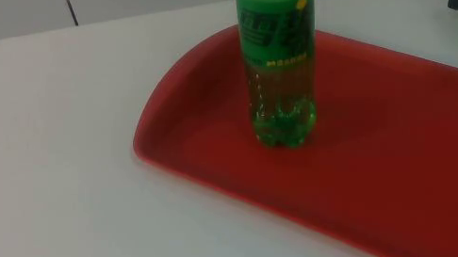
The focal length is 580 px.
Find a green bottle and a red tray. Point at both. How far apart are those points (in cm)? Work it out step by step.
Green bottle: at (275, 5), depth ≈ 43.5 cm
Red tray: at (428, 165), depth ≈ 53.5 cm
Offset in the image plane ≈ 17.7 cm
Depth offset = 53.5 - 43.5 = 10.0 cm
Total distance = √(offset in the image plane² + depth offset²) = √(17.7² + 10.0²) = 20.3 cm
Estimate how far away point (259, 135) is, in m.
0.550
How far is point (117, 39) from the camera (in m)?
0.685
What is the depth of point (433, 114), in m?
0.579
